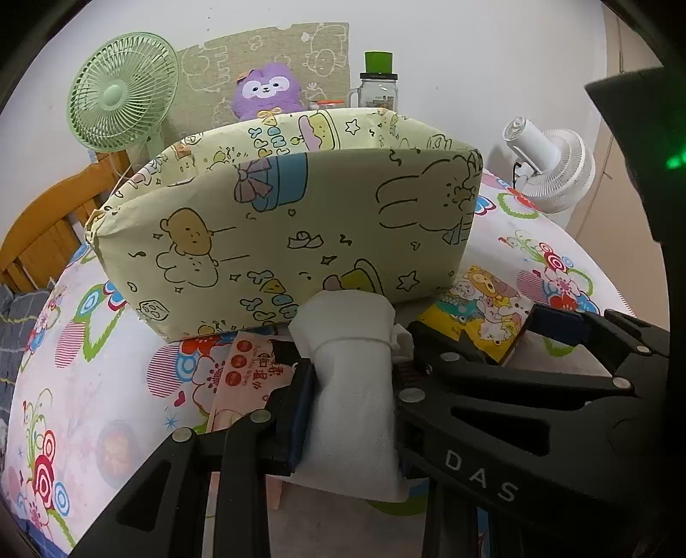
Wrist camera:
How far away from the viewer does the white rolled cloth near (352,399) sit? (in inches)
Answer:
about 3.3 in
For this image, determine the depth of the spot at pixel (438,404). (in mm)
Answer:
about 64 mm
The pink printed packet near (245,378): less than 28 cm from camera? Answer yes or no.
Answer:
yes
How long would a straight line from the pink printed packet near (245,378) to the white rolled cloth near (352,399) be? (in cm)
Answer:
about 6.8 cm
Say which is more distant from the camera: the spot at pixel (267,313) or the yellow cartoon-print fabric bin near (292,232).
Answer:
the spot at pixel (267,313)
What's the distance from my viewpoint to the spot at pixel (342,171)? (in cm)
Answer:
about 9.0 cm
